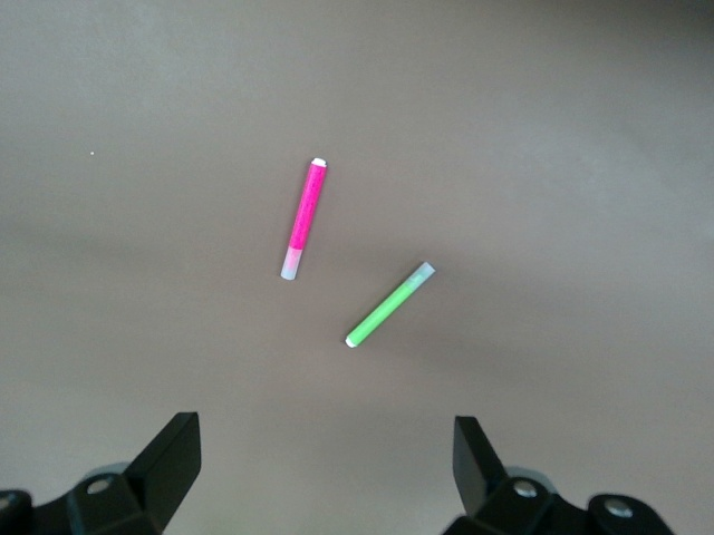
For this image, determine the depth of point (135, 485). A rough figure will do. 4 inches.
nearer the camera? point (200, 104) or point (360, 501) Point (200, 104).
What's the range from the camera to point (19, 321)? A rough figure will do. 18 inches.
Distance, point (19, 321) to point (200, 104)? A rough figure will do. 12 inches.
